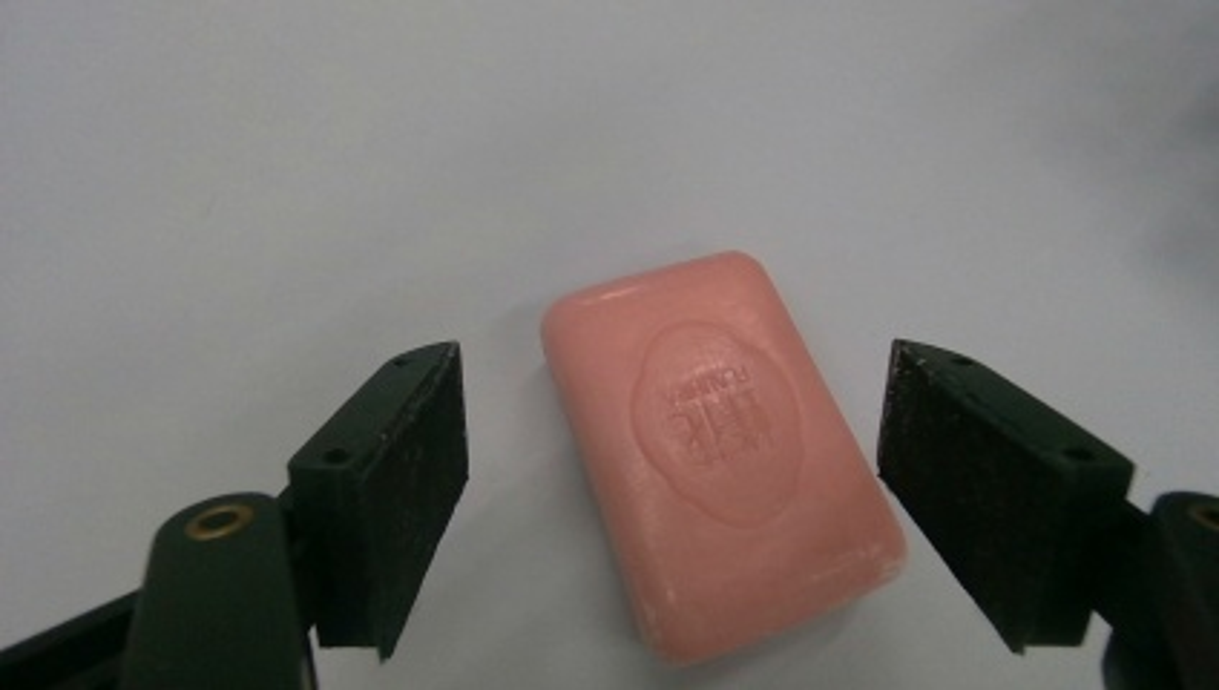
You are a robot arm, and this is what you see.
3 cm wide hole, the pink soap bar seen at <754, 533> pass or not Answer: no
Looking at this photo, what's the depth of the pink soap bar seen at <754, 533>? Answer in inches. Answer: about 4.5 in
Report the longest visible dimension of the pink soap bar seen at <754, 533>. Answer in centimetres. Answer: about 7.5 cm
